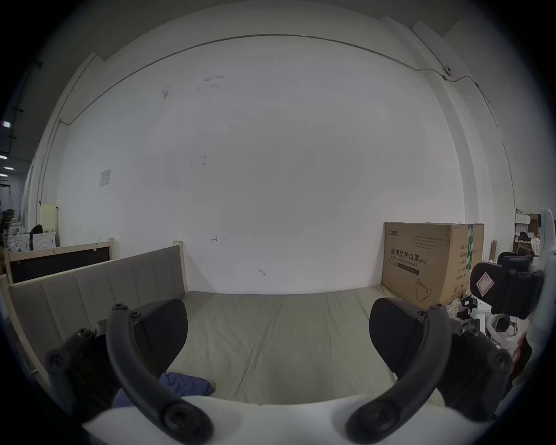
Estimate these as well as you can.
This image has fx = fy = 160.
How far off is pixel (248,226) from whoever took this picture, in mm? 1077
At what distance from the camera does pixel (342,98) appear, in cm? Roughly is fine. 106
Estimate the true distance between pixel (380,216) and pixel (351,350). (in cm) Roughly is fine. 95
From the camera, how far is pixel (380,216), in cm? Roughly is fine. 109
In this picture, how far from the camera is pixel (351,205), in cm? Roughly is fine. 108
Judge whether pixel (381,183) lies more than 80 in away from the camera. no
